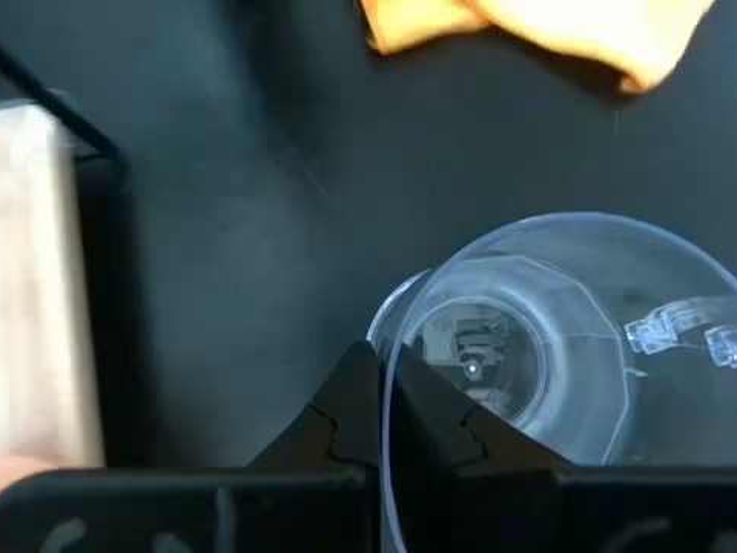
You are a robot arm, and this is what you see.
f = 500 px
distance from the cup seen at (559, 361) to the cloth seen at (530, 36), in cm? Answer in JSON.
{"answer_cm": 17.0}
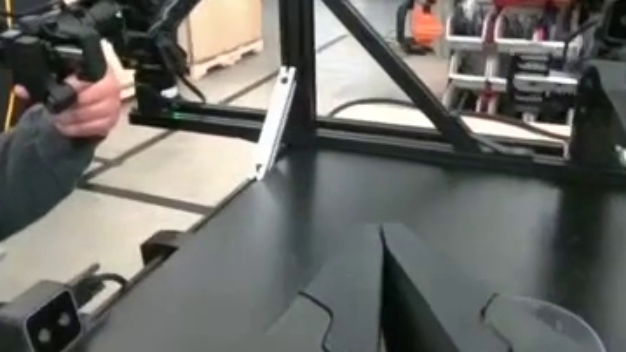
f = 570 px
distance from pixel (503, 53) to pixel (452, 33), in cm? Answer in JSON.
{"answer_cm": 15.0}
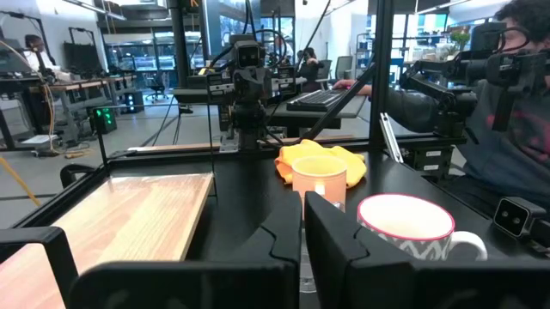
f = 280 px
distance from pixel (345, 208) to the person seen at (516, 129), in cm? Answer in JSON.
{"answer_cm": 58.6}
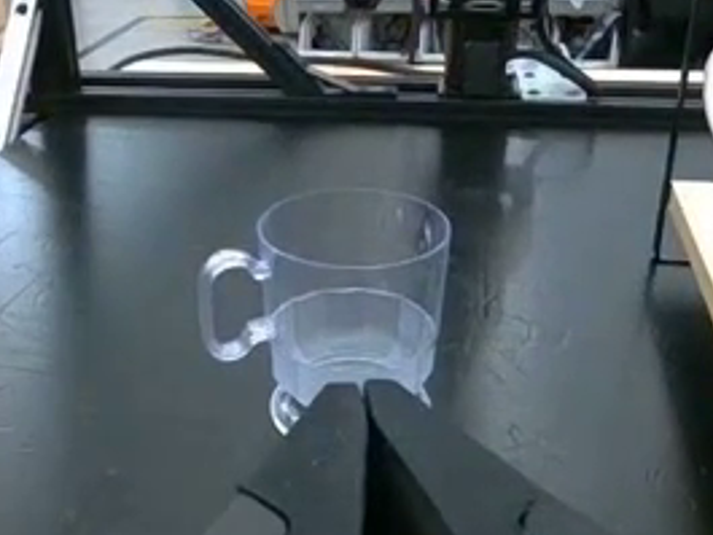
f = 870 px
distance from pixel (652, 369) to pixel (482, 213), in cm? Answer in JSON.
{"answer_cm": 16.0}
